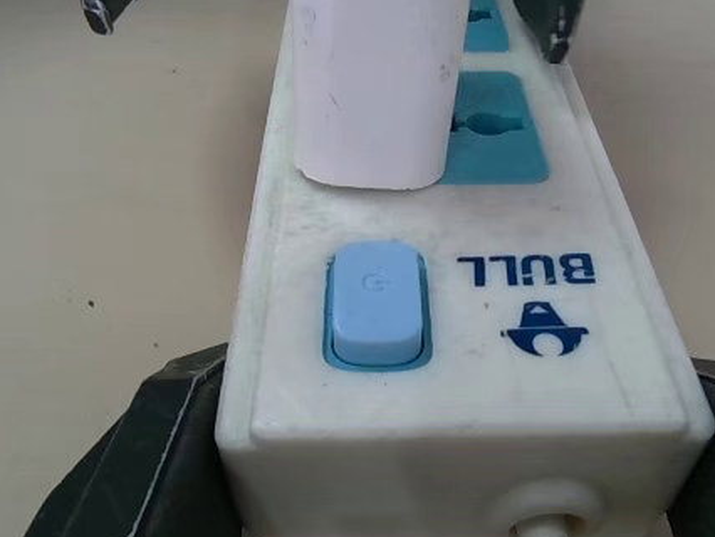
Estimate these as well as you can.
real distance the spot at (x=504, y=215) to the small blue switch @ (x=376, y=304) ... 0.025 m
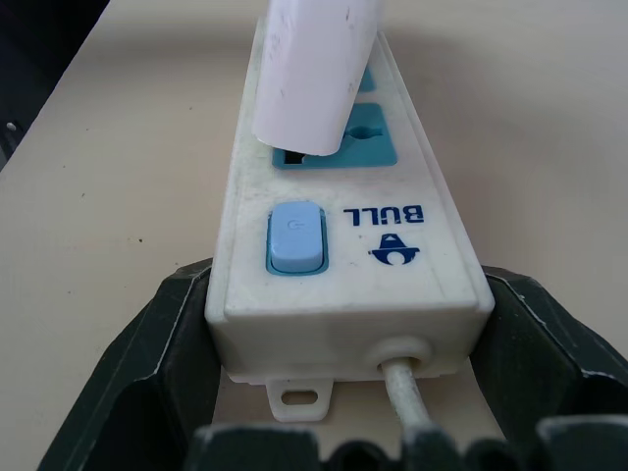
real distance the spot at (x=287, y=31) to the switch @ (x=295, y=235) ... 0.040 m
